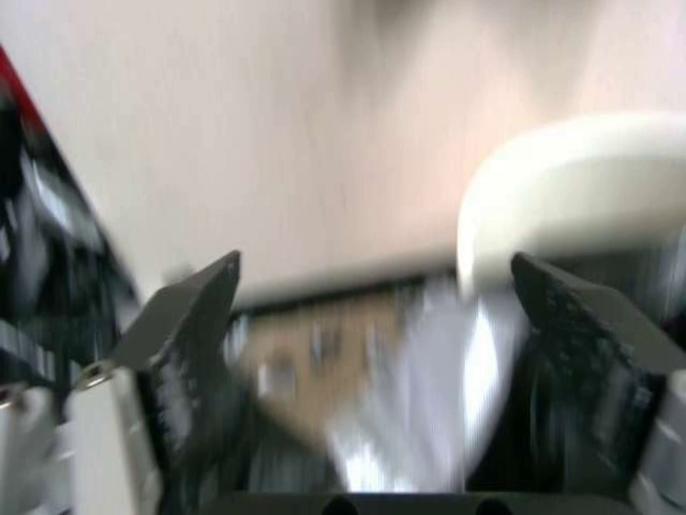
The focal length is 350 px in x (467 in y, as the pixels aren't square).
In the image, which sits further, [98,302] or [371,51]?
[98,302]

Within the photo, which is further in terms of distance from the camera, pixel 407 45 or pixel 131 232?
pixel 131 232

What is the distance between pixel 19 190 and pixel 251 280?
32.3cm

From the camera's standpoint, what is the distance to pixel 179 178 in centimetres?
48.3

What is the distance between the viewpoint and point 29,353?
1.406 feet

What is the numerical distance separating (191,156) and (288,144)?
0.13m

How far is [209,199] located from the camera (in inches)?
19.58

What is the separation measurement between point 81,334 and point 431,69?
538 millimetres

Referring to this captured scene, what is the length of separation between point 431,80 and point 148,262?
0.46m

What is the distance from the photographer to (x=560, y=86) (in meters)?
0.43

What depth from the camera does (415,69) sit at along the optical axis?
421mm

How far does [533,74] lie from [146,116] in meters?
0.49

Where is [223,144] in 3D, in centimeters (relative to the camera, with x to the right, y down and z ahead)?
(-15.7, -11.2, 46.1)

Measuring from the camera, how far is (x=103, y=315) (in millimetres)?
512

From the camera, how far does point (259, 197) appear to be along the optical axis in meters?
0.50

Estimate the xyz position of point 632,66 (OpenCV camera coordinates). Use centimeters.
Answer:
(35.5, -17.4, 42.1)

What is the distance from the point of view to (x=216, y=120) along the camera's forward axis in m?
0.45

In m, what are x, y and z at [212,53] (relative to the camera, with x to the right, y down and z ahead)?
(-0.153, -0.181, 0.411)

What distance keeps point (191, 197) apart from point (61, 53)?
0.19m

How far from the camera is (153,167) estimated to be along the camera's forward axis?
475mm
